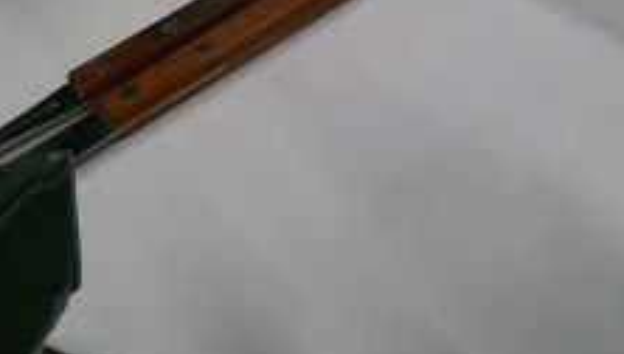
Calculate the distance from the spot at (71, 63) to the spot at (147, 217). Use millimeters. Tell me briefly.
75 mm
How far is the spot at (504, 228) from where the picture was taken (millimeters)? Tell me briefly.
155 mm from the camera.
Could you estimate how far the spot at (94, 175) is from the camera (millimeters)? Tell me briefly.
Estimated at 178 mm.
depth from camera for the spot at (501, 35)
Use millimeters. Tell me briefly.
Approximately 195 mm.
